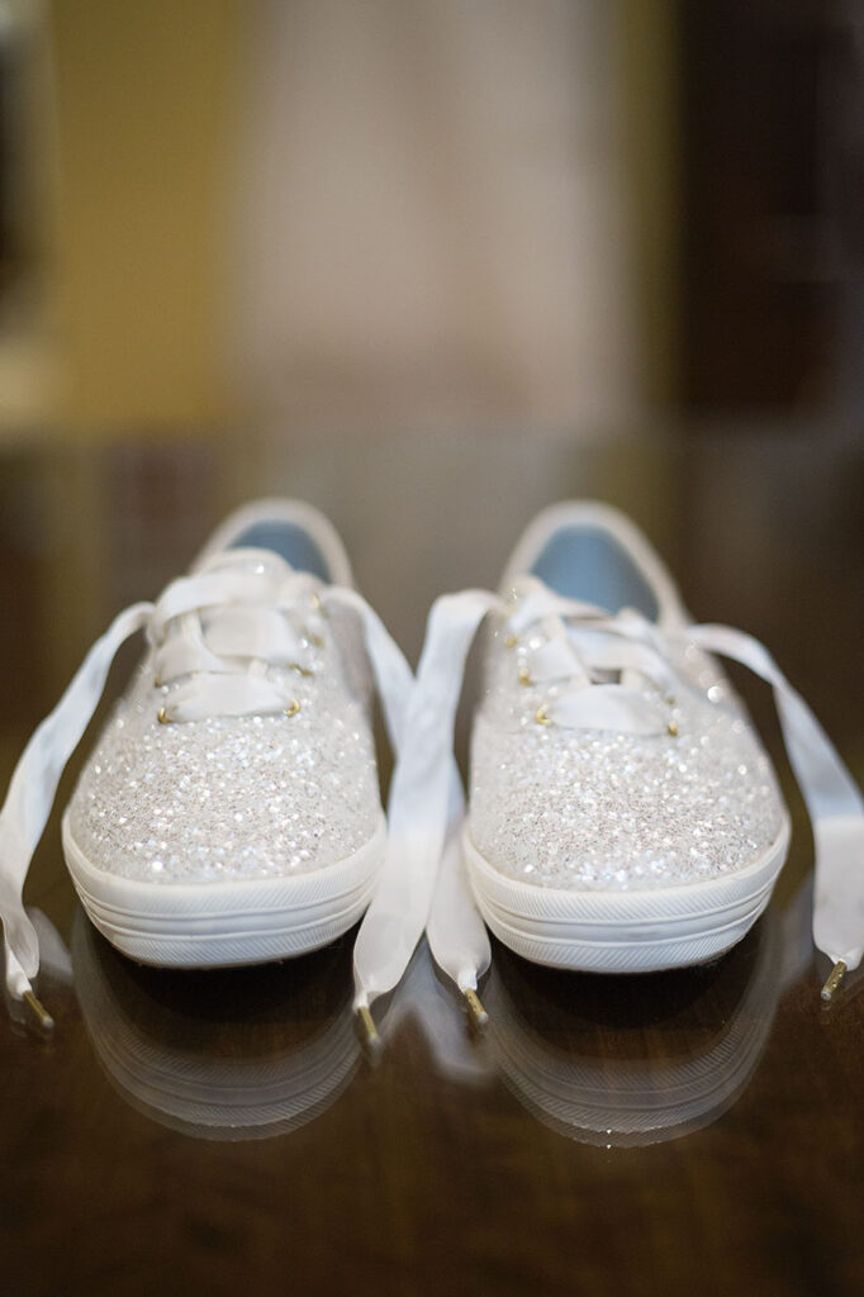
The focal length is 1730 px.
The ridged rubber midsole at (226, 908) and the white rubber sole at (626, 916) are 11.2 centimetres apart.
From the viewpoint of this photo, the white rubber sole at (626, 916) is 48.3 centimetres away.
In the real scene, the glitter shoe upper at (617, 787) and the spot at (303, 916) are separated by 10.6 centimetres, point to point.
From the spot at (237, 788) to the spot at (571, 915) it is 11.0 centimetres.
Looking through the camera, the ridged rubber midsole at (226, 908) is about 48.4 centimetres away.
The distance between the camera and the glitter shoe upper at (617, 787) comes out to 52.9 centimetres.
